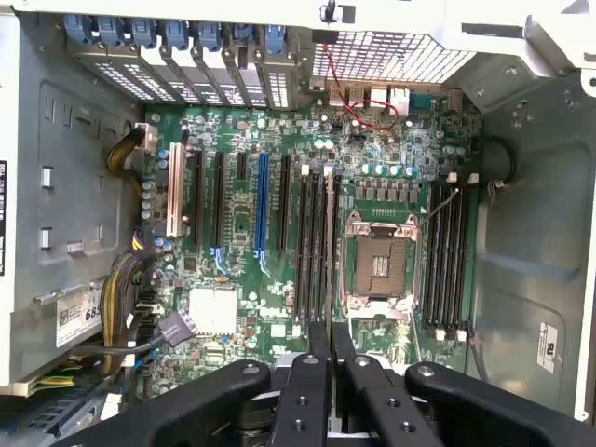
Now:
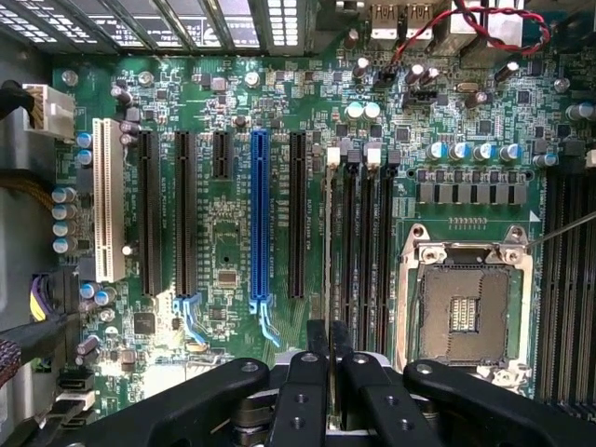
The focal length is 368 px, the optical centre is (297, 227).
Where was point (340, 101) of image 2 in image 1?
[311, 138]
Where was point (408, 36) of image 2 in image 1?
[349, 105]
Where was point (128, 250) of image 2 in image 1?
[185, 218]
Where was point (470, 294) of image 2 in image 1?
[384, 254]
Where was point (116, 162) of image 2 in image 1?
[181, 167]
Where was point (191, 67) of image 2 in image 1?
[226, 114]
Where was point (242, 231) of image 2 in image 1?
[251, 211]
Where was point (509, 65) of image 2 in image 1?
[407, 123]
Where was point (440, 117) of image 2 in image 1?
[369, 150]
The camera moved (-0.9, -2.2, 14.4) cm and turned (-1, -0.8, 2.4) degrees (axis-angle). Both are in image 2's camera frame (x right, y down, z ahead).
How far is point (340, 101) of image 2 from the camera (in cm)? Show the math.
In image 1: (311, 138)
Lens distortion: small
Without the rotation = (311, 138) rotated by (1, 0.8, -2.4) degrees = (312, 131)
Shift in y = 131 - 101 = 30 px
Pixels from centre = 131 - 227 = -96 px
Depth = (focal length · move down - pixels from centre · move ahead) / shift = (368 · (-2.2) - (-96) · 14.4) / 30 = (-809.6 - (-1382.4)) / 30 = 572.8 / 30 = 19.1 cm
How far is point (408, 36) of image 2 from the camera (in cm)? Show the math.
In image 1: (349, 105)
Lens distortion: small
Without the rotation = (349, 105) rotated by (1, 0.8, -2.4) degrees = (349, 95)
Shift in x = 349 - 408 = -59 px
Pixels from centre = 349 - 297 = 52 px
Depth = (focal length · move right - pixels from centre · move ahead) / shift = (368 · (-0.9) - 52 · 14.4) / (-59) = (-331.2 - 748.8) / (-59) = -1080 / (-59) = 18.3 cm
